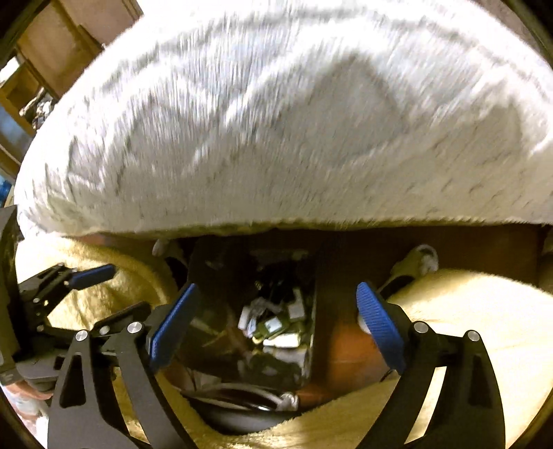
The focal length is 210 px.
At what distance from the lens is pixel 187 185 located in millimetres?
135

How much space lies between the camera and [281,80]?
2.83 inches

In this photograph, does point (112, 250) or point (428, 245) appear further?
point (428, 245)

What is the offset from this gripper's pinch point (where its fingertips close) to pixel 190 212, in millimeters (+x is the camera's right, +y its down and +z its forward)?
(-75, -49, 45)

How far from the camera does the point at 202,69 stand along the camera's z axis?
0.238 ft

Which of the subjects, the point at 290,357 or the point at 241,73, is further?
the point at 290,357

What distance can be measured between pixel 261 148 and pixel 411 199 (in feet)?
0.353

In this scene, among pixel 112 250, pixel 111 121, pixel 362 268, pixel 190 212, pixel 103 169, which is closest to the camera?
pixel 111 121

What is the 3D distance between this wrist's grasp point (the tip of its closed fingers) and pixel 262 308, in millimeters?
347

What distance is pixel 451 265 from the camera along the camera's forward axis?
390 mm

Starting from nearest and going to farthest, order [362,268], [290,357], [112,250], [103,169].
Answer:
[103,169]
[112,250]
[290,357]
[362,268]

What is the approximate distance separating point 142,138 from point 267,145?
7.5 centimetres

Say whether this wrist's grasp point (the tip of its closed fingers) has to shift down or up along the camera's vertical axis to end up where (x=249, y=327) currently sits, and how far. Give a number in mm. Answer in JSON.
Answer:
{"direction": "down", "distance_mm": 188}

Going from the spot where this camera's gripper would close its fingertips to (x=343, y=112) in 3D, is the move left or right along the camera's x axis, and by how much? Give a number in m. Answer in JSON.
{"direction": "right", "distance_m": 0.028}

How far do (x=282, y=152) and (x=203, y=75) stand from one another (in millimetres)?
55

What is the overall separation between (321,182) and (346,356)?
438 mm

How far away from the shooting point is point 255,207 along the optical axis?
15.8 centimetres

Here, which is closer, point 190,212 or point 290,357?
point 190,212

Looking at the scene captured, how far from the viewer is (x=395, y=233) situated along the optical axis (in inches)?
17.93

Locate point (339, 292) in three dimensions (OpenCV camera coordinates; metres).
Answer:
(0.142, 0.146, 0.444)

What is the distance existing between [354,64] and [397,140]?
0.135 feet

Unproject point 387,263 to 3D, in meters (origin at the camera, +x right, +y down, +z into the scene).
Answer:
(0.258, 0.084, 0.442)

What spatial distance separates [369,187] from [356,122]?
51 millimetres

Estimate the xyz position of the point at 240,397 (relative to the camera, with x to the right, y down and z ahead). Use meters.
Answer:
(-0.074, 0.356, 0.334)

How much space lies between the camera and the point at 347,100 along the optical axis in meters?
0.073

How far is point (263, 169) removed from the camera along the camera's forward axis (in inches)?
4.54

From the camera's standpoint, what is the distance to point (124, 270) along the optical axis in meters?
0.320
